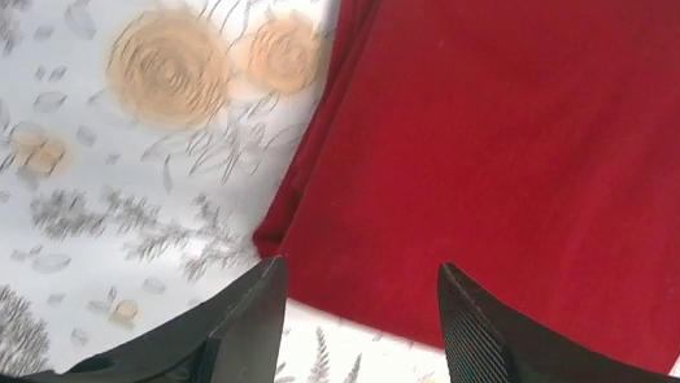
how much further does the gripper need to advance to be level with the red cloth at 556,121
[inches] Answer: 3.7 in
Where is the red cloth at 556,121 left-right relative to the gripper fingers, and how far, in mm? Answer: right: 87 mm
